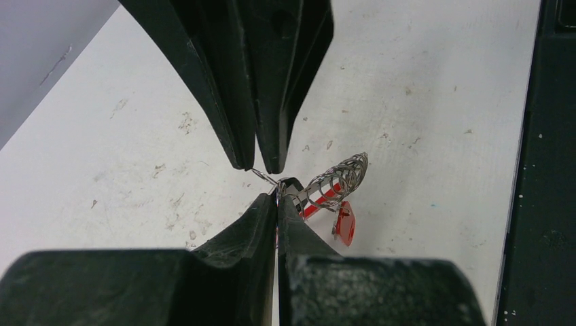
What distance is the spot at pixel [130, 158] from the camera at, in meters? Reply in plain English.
Approximately 0.381 m.
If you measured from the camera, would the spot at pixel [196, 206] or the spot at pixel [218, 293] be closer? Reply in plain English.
Pretty sure it's the spot at pixel [218, 293].
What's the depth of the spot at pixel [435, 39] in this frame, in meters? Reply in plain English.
It's roughly 0.316 m from the lens.
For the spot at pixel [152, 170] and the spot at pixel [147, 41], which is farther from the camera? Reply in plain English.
That would be the spot at pixel [147, 41].
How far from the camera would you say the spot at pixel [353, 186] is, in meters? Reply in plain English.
About 0.172 m.
